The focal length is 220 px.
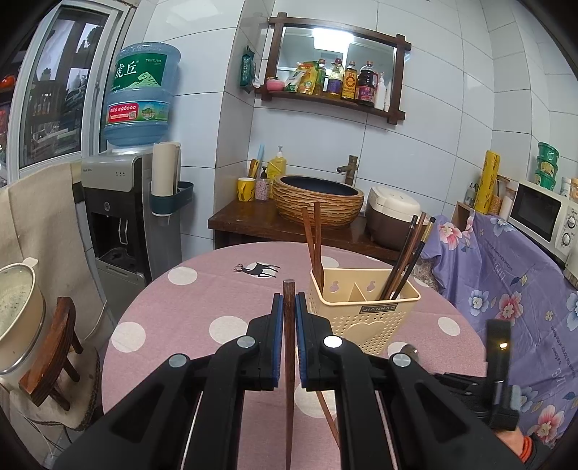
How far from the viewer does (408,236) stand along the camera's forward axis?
30.4cm

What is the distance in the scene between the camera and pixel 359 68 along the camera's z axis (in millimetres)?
832

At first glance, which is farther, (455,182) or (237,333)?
(455,182)

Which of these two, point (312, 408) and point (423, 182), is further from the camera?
point (423, 182)

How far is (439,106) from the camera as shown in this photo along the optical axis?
86.3 cm

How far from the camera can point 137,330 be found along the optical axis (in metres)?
0.298

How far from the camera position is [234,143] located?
2.932 feet

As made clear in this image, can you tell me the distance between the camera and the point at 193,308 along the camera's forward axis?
0.382 metres

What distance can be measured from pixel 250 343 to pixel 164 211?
691 millimetres

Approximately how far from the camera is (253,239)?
2.733 ft

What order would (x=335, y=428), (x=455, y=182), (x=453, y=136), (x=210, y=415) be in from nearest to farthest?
(x=210, y=415) < (x=335, y=428) < (x=453, y=136) < (x=455, y=182)

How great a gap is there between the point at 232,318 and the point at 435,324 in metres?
0.455

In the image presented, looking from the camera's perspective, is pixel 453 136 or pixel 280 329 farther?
pixel 453 136

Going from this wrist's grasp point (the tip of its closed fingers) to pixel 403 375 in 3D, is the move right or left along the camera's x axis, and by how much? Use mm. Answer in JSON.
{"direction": "right", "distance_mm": 36}

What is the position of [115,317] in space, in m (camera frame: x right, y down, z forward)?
(-0.862, 0.368, 0.803)

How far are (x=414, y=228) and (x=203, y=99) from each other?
81.2cm

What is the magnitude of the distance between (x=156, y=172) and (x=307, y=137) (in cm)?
77.7

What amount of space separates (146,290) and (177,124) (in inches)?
26.32

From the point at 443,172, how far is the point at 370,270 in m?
1.160

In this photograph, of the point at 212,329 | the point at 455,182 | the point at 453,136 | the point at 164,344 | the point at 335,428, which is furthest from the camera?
the point at 455,182

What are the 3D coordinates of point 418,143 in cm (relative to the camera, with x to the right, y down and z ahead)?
(71.5, -54.9, 98.6)

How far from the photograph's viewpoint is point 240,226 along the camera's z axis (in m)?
0.789

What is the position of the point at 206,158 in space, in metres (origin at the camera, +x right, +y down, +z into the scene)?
(-0.318, -0.321, 0.763)

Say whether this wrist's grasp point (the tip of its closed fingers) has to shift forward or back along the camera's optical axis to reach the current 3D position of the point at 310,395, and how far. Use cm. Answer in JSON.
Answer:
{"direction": "forward", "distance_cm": 13.0}

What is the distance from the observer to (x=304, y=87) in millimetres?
872

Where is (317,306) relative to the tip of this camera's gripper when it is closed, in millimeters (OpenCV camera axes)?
(32, 36, 109)

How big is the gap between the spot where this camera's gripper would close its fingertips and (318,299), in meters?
0.111
